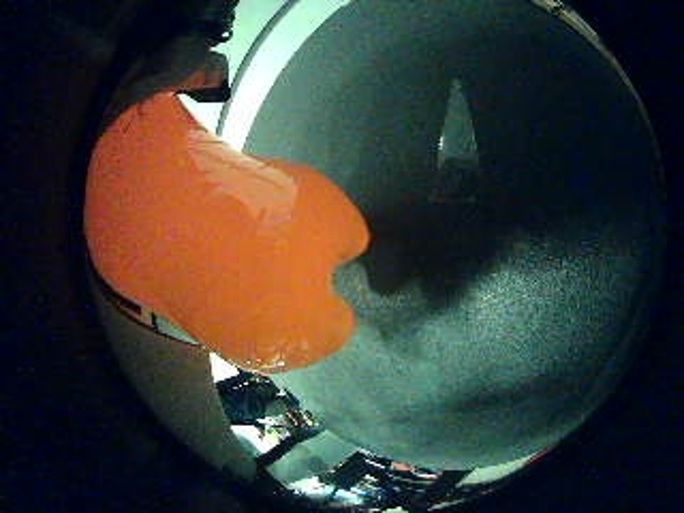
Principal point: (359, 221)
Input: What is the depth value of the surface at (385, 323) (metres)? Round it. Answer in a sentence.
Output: Its depth is about 0.09 m.
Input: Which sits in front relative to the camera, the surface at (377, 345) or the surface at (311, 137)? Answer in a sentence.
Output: That's the surface at (377, 345).
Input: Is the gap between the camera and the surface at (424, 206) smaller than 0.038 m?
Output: No.
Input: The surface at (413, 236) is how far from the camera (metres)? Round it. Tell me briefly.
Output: Looks like 0.08 m.
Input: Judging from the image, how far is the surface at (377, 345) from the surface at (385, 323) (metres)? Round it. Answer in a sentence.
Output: My estimate is 0.02 m.
